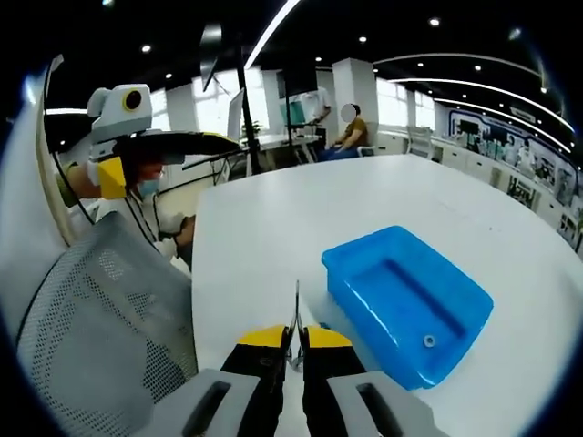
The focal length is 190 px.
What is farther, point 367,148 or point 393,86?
point 393,86

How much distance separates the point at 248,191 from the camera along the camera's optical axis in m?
0.540

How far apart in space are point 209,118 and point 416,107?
6.100 m

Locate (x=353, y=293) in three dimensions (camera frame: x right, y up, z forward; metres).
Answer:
(0.051, -0.052, 0.152)

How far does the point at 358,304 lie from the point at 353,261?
0.073 m

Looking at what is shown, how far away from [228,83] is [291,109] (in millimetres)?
2747

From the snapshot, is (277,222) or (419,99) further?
(419,99)

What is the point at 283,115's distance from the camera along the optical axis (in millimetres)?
1704

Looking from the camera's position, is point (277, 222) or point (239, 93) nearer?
point (277, 222)

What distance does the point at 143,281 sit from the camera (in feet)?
0.593

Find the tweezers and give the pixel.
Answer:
(297,314)

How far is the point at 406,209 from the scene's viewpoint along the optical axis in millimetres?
368

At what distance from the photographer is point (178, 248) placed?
71.6 cm

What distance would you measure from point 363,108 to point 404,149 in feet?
4.729

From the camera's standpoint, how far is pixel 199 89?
2.792 metres

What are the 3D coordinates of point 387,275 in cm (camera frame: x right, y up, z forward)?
(12.0, -5.4, 22.2)

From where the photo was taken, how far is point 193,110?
298.0cm

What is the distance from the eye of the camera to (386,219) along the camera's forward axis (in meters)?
0.341
